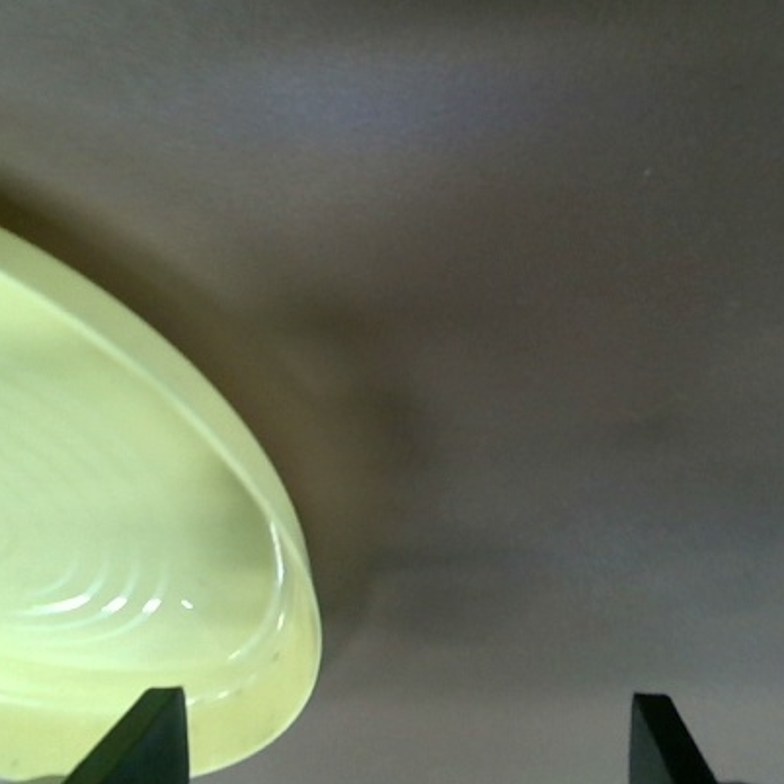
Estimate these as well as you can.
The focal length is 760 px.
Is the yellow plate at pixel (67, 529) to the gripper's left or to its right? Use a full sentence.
In this image, the yellow plate sits on the gripper's left.
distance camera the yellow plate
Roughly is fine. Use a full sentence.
The z-distance from the camera to the yellow plate is 7 inches.
